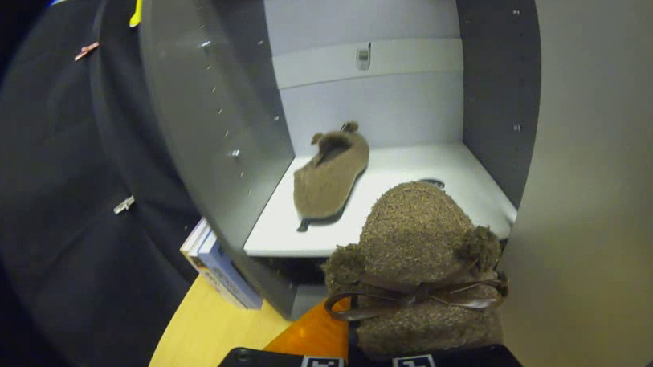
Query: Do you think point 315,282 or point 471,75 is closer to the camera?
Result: Point 471,75 is in front.
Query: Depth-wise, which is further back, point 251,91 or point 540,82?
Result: I'd go with point 251,91.
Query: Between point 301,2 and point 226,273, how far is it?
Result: approx 58.8 centimeters
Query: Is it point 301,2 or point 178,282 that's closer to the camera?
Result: Point 301,2 is in front.
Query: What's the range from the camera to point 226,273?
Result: Roughly 46.1 centimeters from the viewpoint.
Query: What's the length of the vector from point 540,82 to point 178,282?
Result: approx 125.5 centimeters
